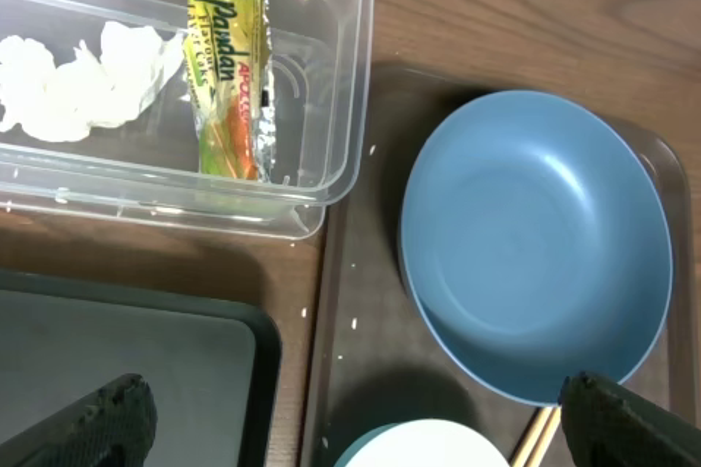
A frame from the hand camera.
in the cam frame, jaws up or down toward the white tissue at column 90, row 92 up
Quick check: fingertips to the matte black tray at column 8, row 341, along the approach axis, how far in inches? Number only. 5.0
What is the lateral distance, with direction, from the gripper tips to the matte black tray at column 8, row 341 in inches? 7.2 to the left
Estimate the left/right move needed to align the gripper with the white tissue at column 90, row 92. Answer in inches. 5.6 to the left
Robot self-check: advance 20 inches in gripper direction; still short of the white tissue at column 90, row 92? Write 1 for yes and 0 for no. 0
